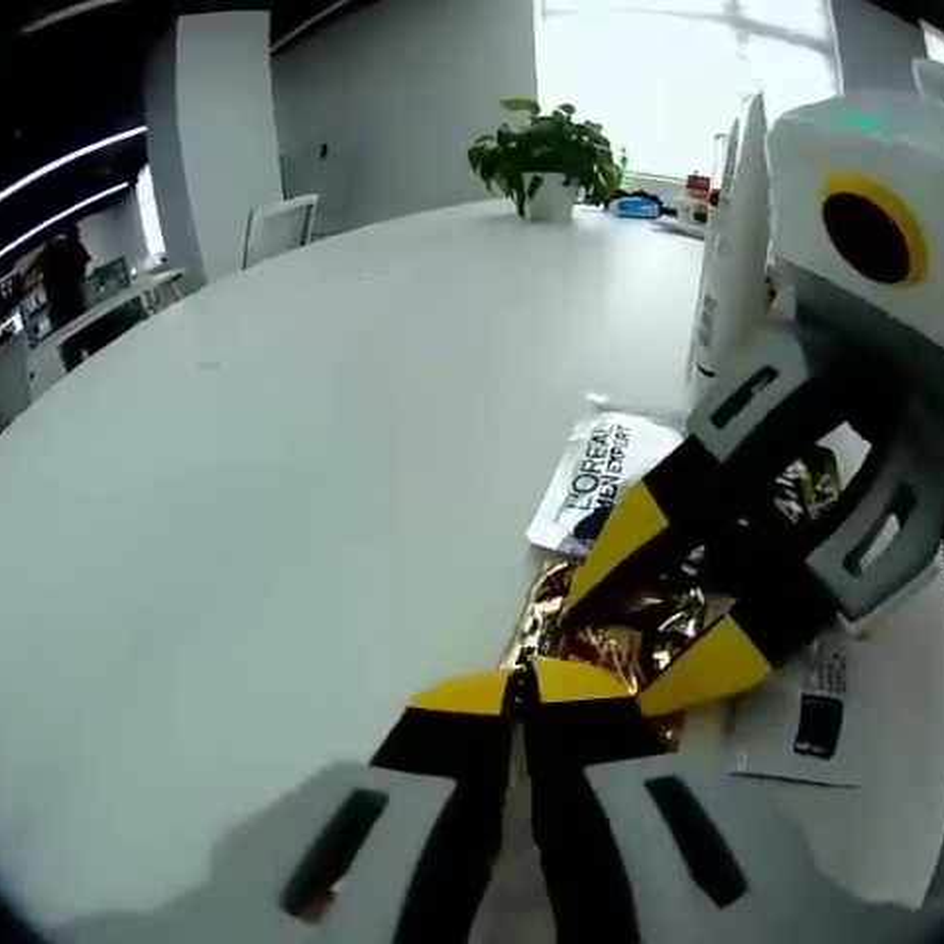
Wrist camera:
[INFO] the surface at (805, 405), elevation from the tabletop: 7.7 centimeters.
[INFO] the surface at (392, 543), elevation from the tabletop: 0.0 centimeters.
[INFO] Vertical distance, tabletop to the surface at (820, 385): 8.4 centimeters.
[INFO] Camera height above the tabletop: 12.9 centimeters.
